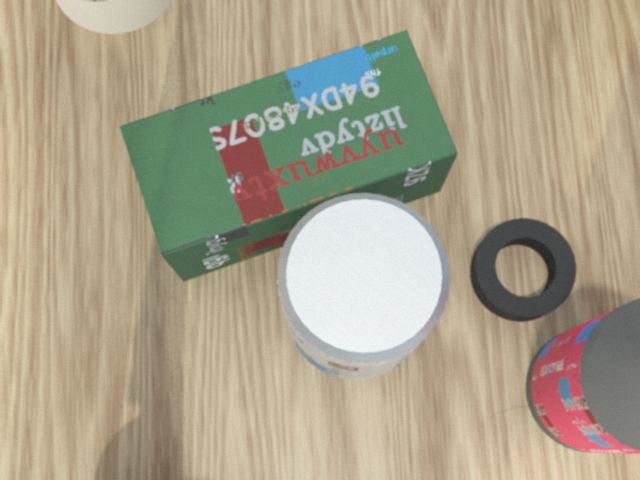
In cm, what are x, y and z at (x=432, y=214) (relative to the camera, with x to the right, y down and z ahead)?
(6.3, -1.4, 50.3)

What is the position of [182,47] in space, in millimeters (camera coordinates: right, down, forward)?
(-80, -112, 525)

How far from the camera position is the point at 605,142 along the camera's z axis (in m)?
0.51

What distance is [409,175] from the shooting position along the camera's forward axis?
0.45 metres

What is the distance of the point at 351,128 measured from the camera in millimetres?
441

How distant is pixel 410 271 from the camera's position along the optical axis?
384mm

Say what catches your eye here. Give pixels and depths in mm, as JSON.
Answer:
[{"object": "box", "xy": [287, 152], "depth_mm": 438}]

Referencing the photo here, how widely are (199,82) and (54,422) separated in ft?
0.67

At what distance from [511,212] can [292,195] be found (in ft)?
0.46

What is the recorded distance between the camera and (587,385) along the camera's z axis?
0.37m

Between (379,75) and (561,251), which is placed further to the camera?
(561,251)

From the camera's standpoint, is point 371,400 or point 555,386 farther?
point 371,400

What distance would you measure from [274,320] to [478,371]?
0.11 meters

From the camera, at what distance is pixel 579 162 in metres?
0.51

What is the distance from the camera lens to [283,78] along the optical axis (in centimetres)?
44.7

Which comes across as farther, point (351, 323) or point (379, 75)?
point (379, 75)

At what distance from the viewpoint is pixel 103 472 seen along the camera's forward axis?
47.3 cm

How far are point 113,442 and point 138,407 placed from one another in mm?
22
